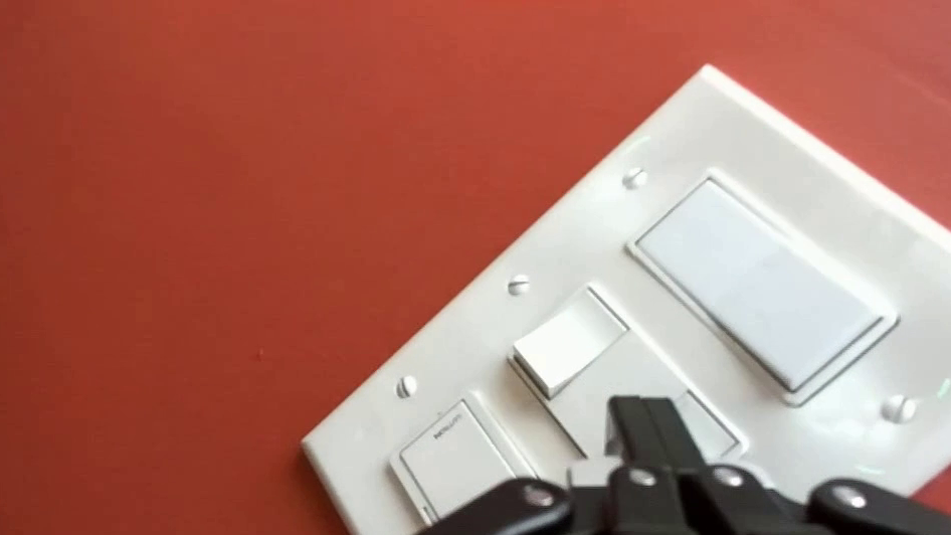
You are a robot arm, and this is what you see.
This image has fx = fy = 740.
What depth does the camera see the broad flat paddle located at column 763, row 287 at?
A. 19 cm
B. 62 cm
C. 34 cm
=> A. 19 cm
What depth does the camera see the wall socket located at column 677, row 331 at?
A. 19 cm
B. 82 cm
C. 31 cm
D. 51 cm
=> A. 19 cm
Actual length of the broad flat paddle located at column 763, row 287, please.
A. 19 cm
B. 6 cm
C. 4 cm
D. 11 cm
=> B. 6 cm
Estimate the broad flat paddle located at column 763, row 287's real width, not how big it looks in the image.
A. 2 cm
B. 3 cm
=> B. 3 cm
